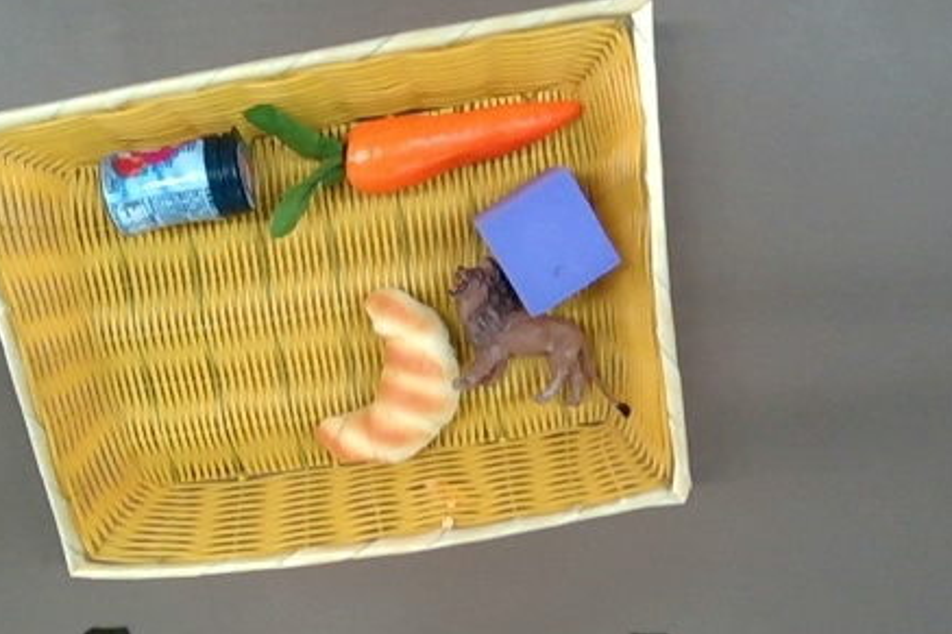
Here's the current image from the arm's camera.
Input: I'm wondering whether the purple block is less wide than 3 cm. Yes or no?
Output: no
Input: I'm wondering whether the yellow basket is less wide than 94 cm. Yes or no?
Output: yes
Input: What's the camera's distance to the small lion figurine? Tell me briefly.
Output: 51.1 cm.
Input: How distant is the purple block near (543, 234) from the yellow basket near (181, 354)? Tell me briefly.
Output: My estimate is 24.8 cm.
